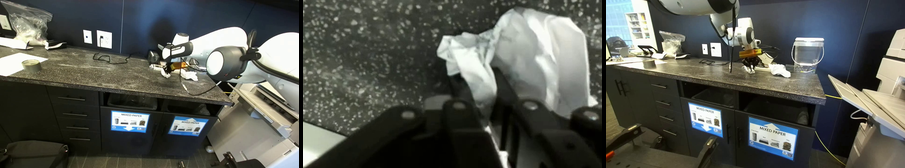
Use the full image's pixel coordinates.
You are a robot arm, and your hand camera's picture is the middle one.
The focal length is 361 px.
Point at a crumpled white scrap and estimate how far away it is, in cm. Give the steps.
Pixel: (544, 52)
Edges: (441, 58), (589, 64)
Span in pixels = sqrt((589 - 441)**2 + (64 - 58)**2) = 148 px
True span ~ 6.5 cm
Depth = focal length * true span / span in pixels = 361 * 6.5 / 148 = 15.9 cm
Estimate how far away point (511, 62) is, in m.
0.159
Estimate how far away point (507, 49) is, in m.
0.160
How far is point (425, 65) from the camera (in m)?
0.189
